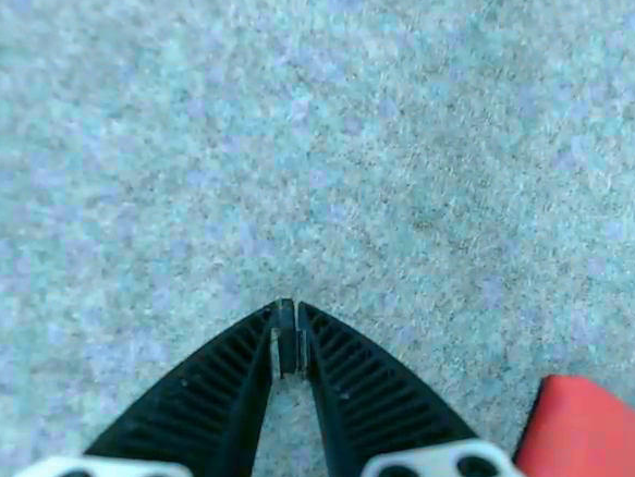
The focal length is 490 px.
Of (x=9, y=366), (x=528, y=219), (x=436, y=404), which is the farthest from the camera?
(x=528, y=219)

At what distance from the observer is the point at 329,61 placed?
0.442 feet

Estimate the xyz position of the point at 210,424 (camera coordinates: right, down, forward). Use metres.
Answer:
(-0.019, 0.032, 0.087)

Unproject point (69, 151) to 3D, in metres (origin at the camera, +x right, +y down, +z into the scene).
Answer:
(-0.059, -0.021, 0.119)

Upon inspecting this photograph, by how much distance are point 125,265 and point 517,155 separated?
0.386 feet

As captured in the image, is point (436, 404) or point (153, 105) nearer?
point (436, 404)

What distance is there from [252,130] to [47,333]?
0.071 m

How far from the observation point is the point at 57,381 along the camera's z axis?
12.2 cm

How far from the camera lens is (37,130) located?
0.116 metres

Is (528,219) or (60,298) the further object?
(528,219)

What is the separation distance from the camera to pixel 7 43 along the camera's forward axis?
0.369 ft

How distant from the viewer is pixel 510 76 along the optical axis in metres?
0.150

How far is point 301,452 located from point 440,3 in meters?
0.133

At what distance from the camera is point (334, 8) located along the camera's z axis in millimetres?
134

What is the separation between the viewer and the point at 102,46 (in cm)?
11.9

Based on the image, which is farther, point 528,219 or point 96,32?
point 528,219

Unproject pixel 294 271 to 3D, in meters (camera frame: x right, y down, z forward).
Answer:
(-0.006, 0.009, 0.136)

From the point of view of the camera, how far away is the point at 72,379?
4.83 inches

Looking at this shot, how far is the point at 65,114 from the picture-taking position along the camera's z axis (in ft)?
0.387

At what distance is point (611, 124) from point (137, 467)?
0.167m

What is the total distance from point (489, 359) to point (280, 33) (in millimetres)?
114

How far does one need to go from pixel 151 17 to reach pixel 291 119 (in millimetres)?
42

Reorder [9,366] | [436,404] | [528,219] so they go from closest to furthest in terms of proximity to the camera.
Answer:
1. [436,404]
2. [9,366]
3. [528,219]
